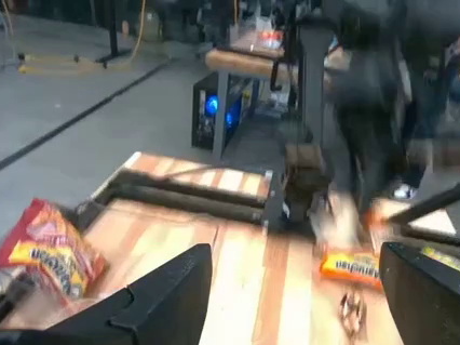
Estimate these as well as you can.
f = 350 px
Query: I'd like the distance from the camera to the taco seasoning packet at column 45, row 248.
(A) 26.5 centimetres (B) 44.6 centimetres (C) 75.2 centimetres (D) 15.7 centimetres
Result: B
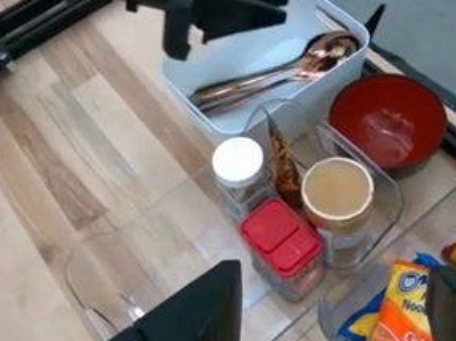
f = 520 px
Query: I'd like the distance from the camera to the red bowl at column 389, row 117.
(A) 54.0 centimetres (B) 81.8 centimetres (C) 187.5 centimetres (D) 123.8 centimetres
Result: A
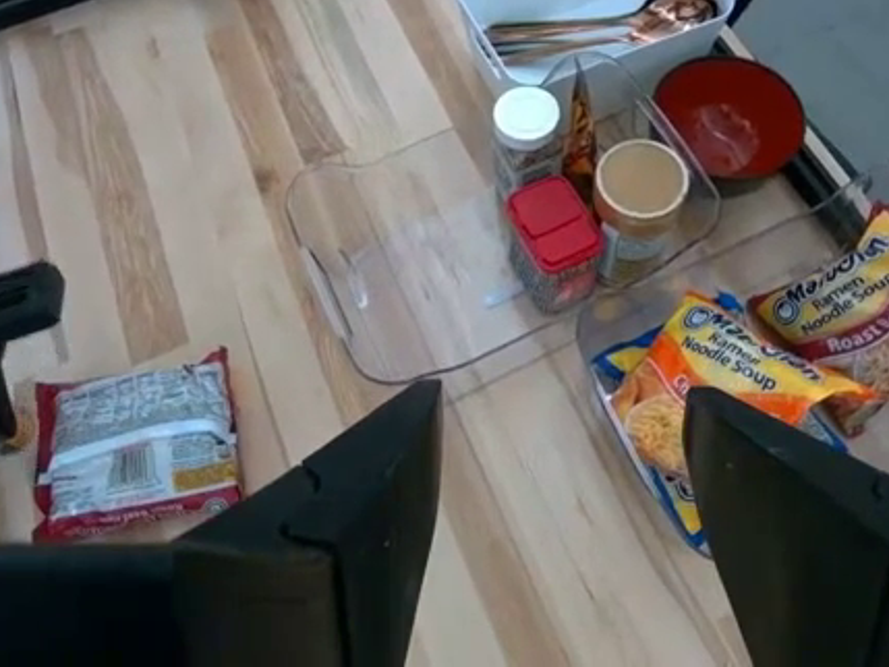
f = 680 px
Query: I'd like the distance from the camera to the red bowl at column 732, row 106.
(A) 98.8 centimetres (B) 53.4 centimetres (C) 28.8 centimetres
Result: B
